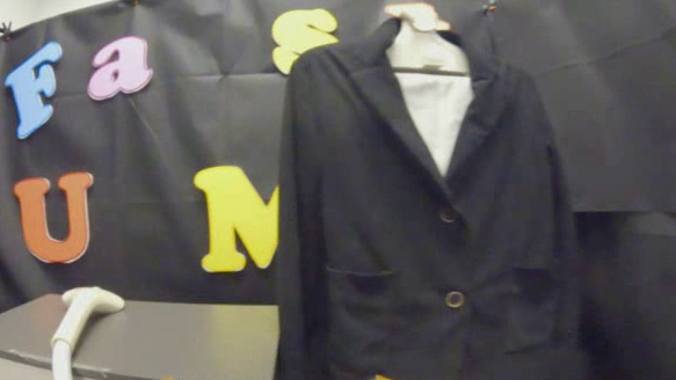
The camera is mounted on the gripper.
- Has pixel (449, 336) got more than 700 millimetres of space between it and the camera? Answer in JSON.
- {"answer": false}
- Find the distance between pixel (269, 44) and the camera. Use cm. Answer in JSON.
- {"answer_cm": 96.8}
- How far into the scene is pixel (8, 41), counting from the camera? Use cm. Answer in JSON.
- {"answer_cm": 83.9}
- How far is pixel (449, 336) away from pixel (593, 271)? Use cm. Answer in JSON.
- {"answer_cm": 50.2}
